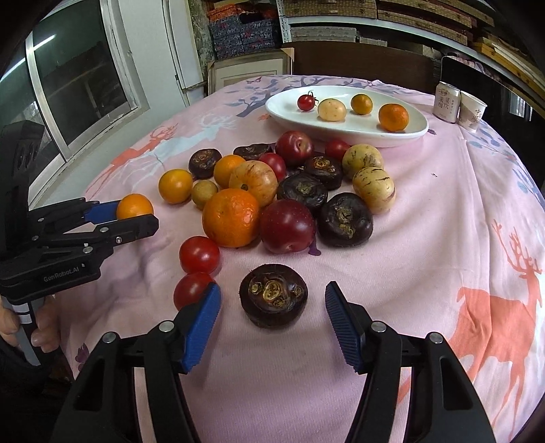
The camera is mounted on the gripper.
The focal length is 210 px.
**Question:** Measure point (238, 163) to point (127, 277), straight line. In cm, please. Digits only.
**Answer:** 15.1

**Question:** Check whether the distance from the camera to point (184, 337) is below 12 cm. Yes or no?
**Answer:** yes

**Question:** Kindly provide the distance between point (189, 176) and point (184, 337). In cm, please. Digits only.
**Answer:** 17.6

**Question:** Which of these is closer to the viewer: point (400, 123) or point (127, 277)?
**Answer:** point (127, 277)

